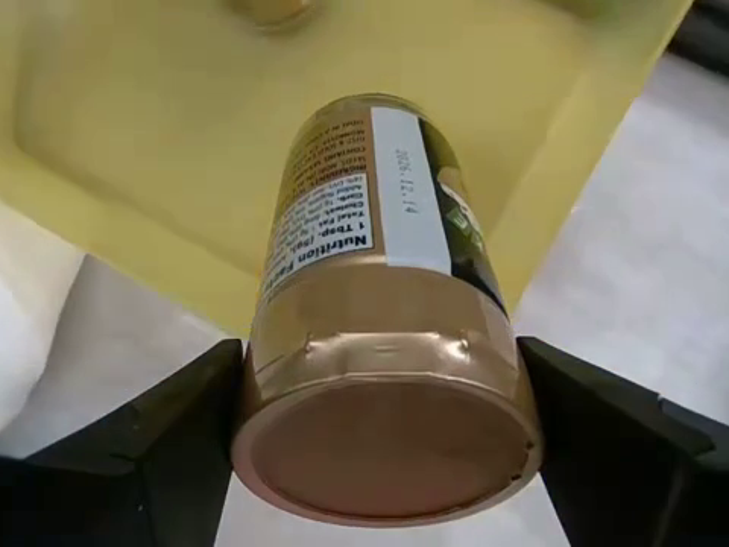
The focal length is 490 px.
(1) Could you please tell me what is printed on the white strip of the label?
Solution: The date 2026.12.14.
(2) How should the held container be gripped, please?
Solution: Firmly but gently, around its sides.
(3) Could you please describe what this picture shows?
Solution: A robot gripper holds a labelled jar with a shiny, brownish end facing the camera, above a yellow tray on a pale surface.
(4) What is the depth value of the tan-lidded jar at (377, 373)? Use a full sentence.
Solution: The tan-lidded jar at (377, 373) has a depth from the camera of 7.8 centimetres.
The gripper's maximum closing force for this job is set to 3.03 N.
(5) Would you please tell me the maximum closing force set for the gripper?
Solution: The maximum closing force is set to 3.03 N.
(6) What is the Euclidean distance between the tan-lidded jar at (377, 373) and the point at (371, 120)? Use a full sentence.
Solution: The estimated distance from the point at (371, 120) to the tan-lidded jar at (377, 373) is 8.0 centimetres.
